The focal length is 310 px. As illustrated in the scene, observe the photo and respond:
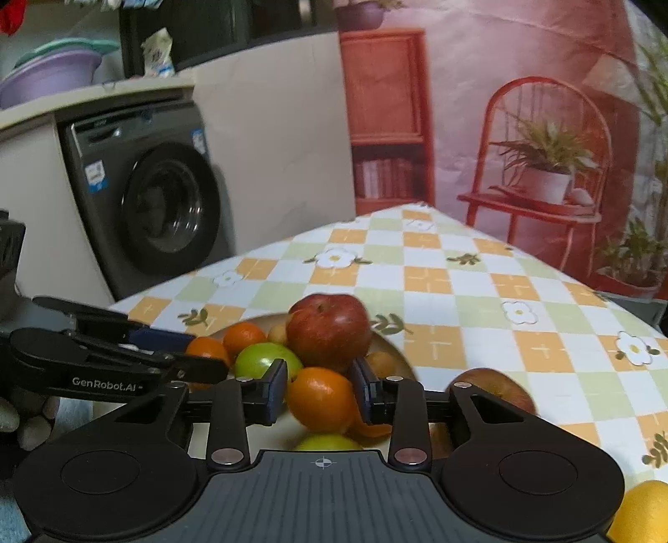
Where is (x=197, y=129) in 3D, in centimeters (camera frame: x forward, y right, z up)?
(103.7, -48.0, 63.8)

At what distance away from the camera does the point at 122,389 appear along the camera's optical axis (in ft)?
0.410

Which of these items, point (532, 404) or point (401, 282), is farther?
point (401, 282)

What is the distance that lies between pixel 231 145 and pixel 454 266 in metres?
1.046

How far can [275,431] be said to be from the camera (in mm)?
196

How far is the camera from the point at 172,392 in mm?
82

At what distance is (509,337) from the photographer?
0.815 feet

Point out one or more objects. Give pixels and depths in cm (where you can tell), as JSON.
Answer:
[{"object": "washing machine", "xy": [146, 200], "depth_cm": 96.4}, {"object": "dark red apple", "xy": [496, 386]}, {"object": "lemon", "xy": [643, 513]}, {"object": "checked tablecloth", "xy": [459, 287], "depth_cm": 32.4}]

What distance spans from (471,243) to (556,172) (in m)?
0.481

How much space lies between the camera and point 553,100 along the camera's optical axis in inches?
18.93

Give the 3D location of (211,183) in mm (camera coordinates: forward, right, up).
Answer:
(1096, -418, 414)

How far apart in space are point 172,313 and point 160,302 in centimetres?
4.0

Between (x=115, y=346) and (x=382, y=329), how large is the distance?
0.220m

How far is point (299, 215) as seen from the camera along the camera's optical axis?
3.890ft

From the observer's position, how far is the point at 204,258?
1.119 meters

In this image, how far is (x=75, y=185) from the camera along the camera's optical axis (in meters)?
0.638

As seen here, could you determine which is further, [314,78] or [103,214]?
[314,78]
